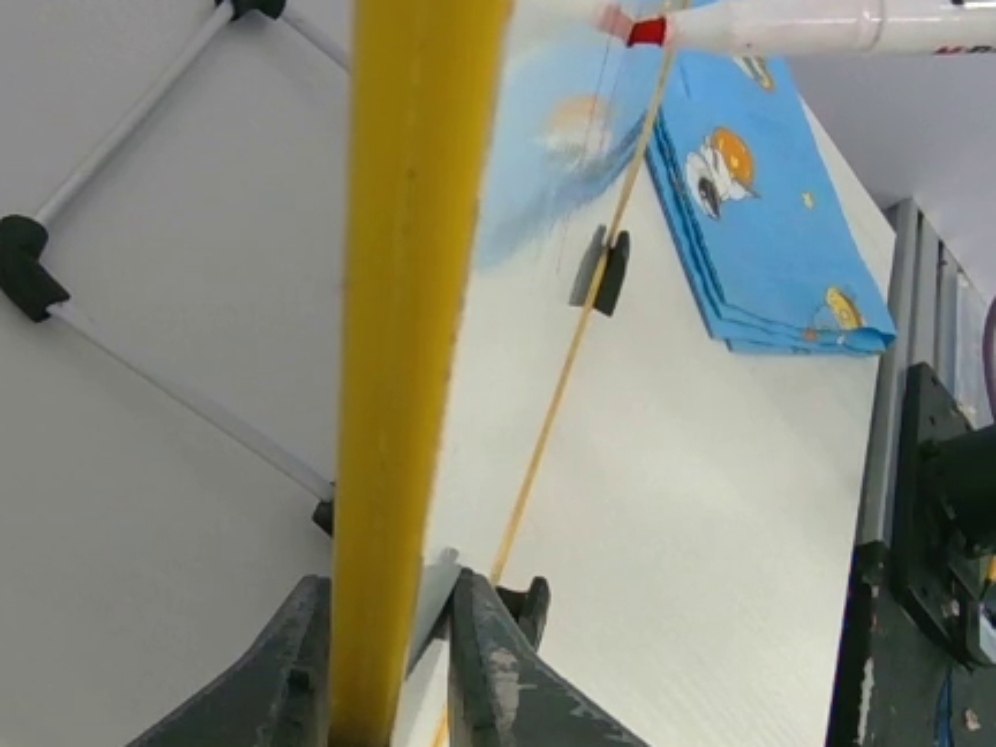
The lateral shift required before the jaws line up with the white marker located at x=946, y=12 is 7.6 cm to the right.
To be level with the white marker located at x=946, y=12, the gripper must still advance 5.3 cm.
